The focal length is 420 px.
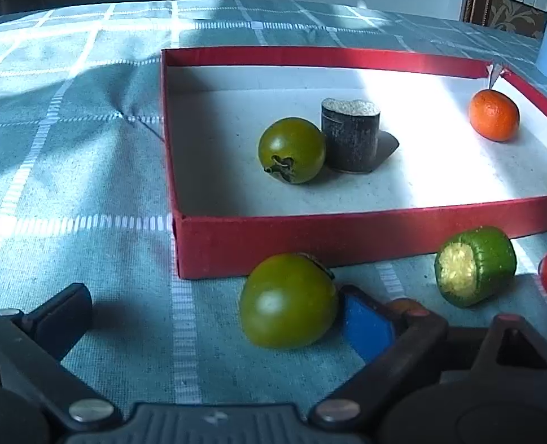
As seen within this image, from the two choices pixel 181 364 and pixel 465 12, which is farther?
pixel 465 12

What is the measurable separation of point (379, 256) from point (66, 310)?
13.0 centimetres

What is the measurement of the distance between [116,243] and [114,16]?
15.89 inches

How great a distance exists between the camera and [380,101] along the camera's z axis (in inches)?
12.36

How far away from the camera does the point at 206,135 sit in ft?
0.824

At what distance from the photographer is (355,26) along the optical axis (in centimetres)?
50.7

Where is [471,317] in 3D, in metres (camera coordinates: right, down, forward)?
(0.089, 0.044, 0.170)

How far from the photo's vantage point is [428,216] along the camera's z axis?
17.1 cm

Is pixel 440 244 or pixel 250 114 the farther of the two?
pixel 250 114

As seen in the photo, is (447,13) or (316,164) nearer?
(316,164)

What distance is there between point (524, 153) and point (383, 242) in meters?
0.202

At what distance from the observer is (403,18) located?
0.589m

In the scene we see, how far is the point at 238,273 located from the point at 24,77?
10.94 inches

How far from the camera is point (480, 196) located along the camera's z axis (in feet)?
0.790

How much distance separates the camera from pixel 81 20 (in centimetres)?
43.5

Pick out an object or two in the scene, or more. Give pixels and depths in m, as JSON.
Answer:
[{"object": "checked cloth", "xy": [1, 169], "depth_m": 0.205}]

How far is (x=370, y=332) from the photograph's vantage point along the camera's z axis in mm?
120

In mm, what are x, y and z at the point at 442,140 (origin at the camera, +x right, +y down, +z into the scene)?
(123, -56, 283)
